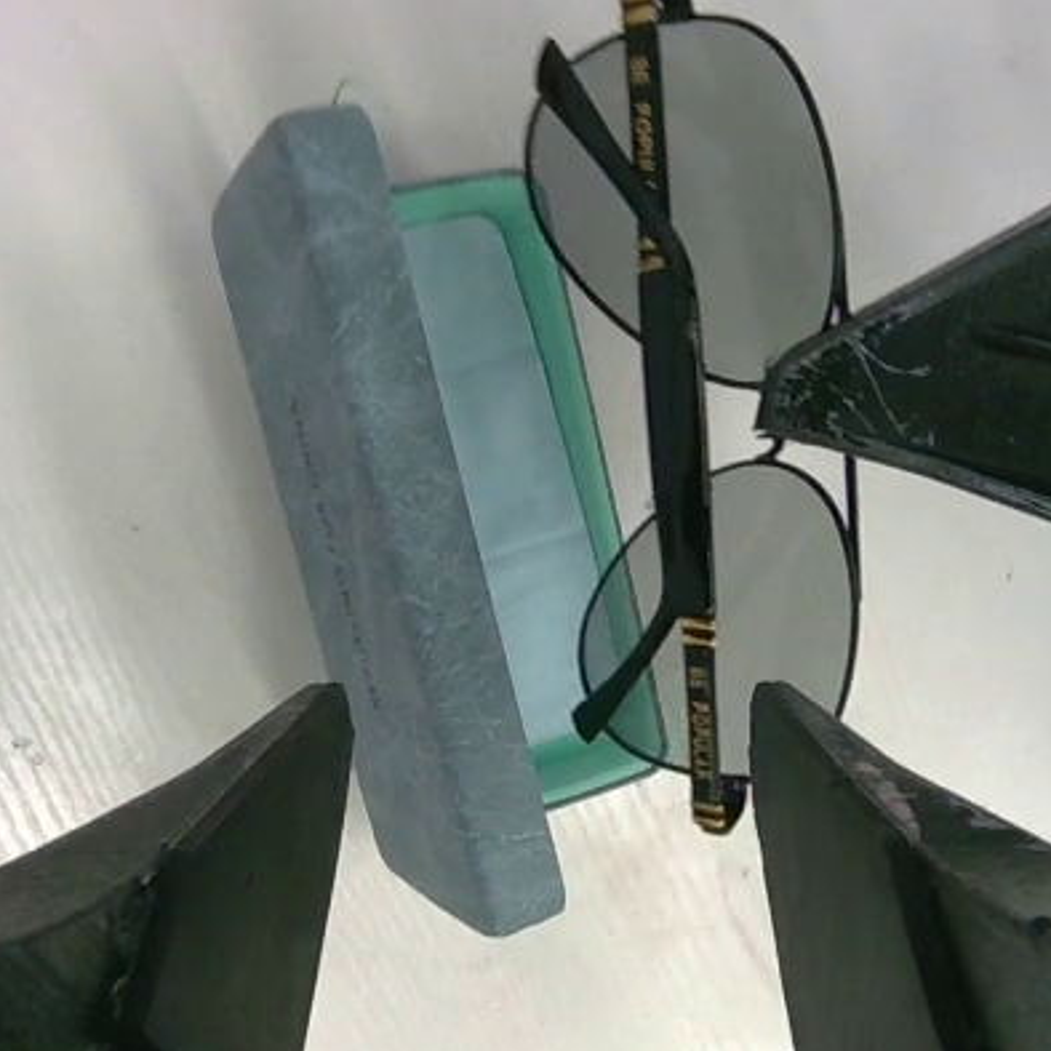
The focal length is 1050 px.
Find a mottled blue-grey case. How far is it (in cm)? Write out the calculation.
Location: (305, 220)
Opposite edges: (278, 120), (480, 930)
Size in pixels = sqrt((480 - 278)^2 + (930 - 120)^2) = 835 px
Actual size: about 15.5 cm
Depth = focal length * actual size / size in pixels = 1050 * 15.5 / 835 = 19.5 cm
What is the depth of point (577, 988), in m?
0.294
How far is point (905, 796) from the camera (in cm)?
9.9
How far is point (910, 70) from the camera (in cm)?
30.9
